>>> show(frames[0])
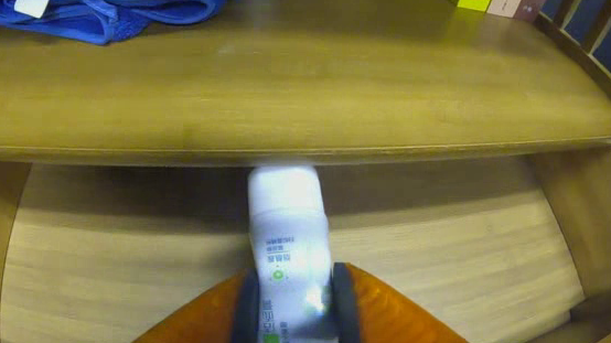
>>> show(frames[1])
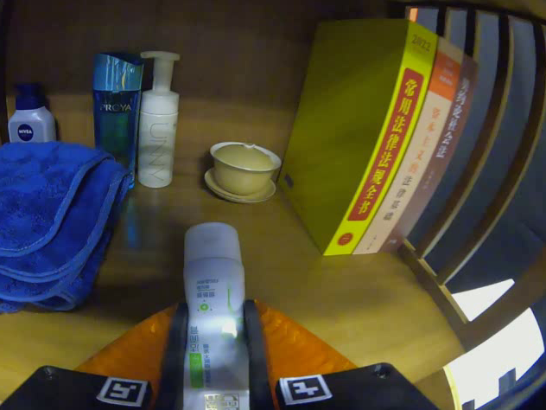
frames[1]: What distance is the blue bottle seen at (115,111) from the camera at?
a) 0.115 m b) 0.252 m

b

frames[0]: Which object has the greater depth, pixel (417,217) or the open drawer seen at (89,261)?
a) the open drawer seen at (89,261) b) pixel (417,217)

b

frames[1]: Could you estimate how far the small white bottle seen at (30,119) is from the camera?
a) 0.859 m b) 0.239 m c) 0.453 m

b

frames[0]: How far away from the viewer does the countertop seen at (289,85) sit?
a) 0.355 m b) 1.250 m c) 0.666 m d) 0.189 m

d

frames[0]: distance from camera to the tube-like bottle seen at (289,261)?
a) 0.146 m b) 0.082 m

a

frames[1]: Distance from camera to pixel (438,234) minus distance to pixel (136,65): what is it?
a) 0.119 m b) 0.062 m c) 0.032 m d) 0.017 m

b

